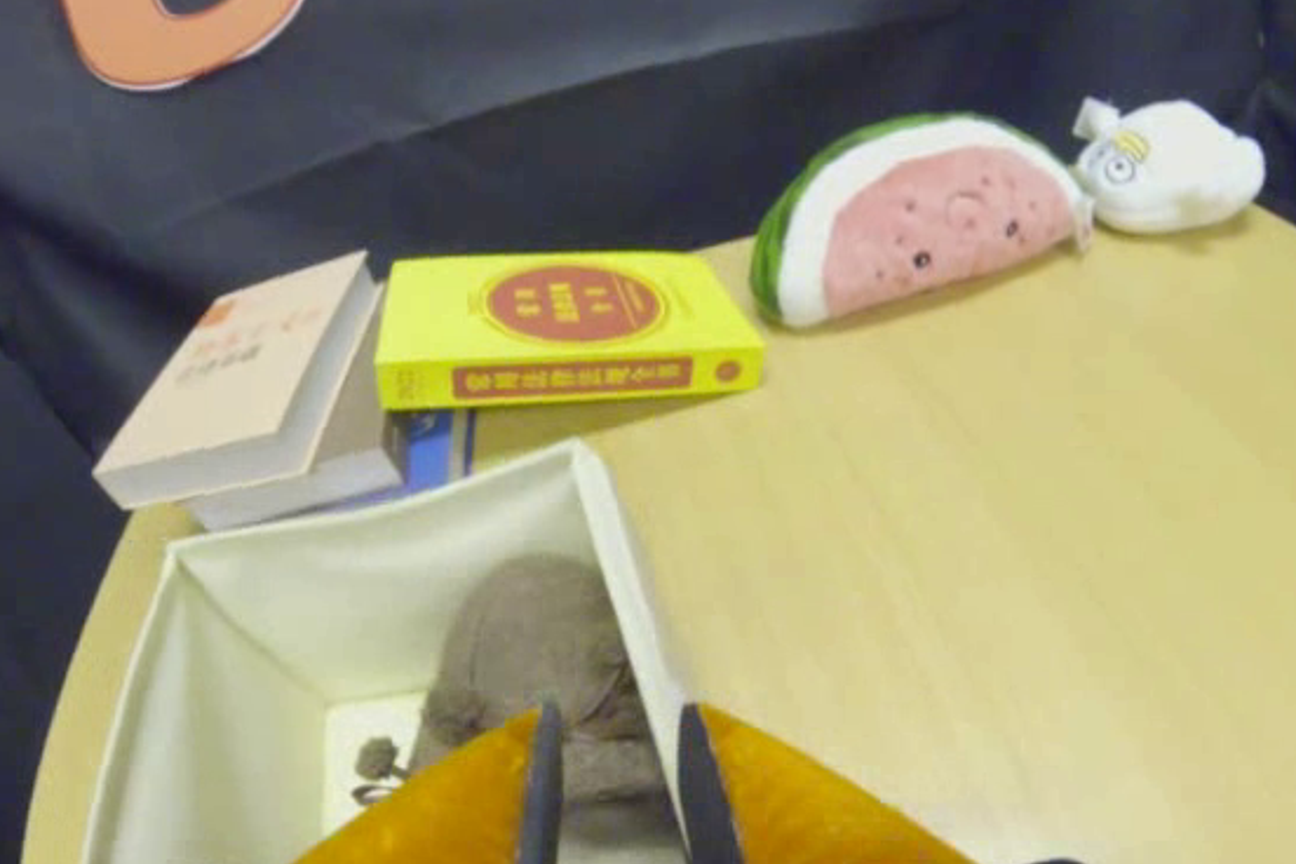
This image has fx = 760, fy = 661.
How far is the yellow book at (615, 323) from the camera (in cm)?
55.0
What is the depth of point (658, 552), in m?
0.417
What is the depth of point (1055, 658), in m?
0.295
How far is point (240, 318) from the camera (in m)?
0.605
